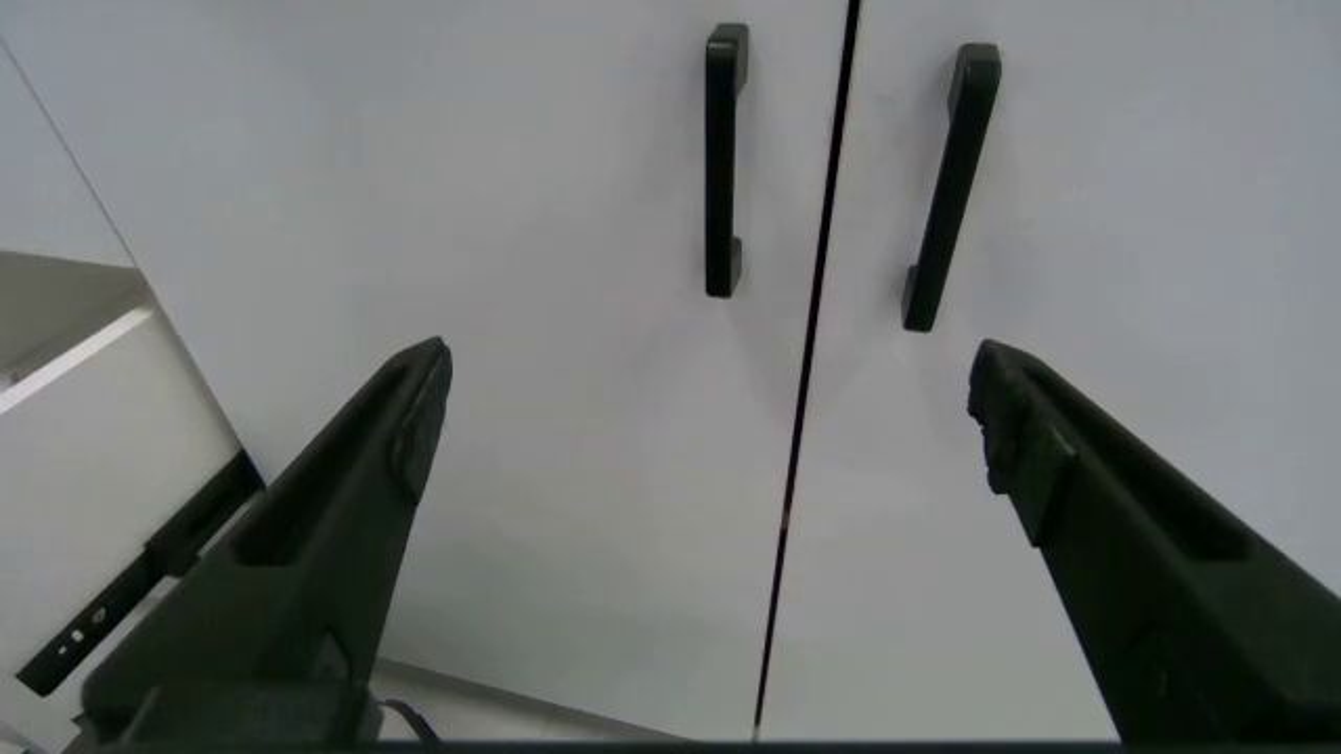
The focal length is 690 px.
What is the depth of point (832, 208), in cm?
27.0
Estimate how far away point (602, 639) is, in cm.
53.5
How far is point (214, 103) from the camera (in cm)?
31.6
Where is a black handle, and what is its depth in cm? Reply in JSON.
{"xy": [975, 80], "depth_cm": 20.7}
